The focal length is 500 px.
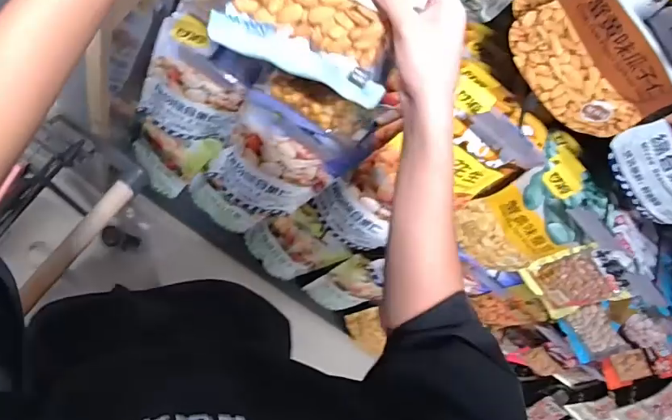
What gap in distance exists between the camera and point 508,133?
21.09 inches

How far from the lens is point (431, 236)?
42.3 cm

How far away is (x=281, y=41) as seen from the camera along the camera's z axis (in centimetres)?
41.0

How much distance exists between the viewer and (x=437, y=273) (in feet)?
1.434

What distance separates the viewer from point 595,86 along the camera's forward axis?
0.458 metres

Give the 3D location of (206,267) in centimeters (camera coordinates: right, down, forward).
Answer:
(-41.8, 19.2, 159.3)

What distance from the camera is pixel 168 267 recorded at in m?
1.507

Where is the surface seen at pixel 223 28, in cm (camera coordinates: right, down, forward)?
(-9.6, -16.1, 41.3)

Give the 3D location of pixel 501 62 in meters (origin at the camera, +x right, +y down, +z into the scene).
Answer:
(0.223, -0.180, 0.605)

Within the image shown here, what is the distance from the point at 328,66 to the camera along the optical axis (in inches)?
16.53

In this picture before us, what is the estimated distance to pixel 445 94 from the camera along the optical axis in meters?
0.373

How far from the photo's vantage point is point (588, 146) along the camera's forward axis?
0.650 metres
